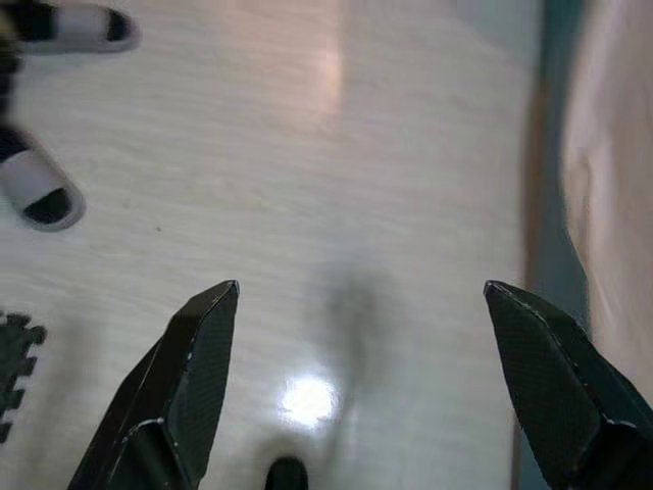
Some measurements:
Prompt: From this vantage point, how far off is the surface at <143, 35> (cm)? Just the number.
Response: 92.0

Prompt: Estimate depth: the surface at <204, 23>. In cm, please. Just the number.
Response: 92.4

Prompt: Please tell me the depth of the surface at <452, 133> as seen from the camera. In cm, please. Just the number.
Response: 84.6

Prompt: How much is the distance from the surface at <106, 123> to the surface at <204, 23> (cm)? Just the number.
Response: 31.5

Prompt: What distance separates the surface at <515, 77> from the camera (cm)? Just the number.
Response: 88.0

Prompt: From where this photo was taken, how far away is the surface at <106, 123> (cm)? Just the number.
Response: 84.8

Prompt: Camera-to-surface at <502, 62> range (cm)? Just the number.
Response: 89.4

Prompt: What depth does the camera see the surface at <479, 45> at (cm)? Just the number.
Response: 90.8

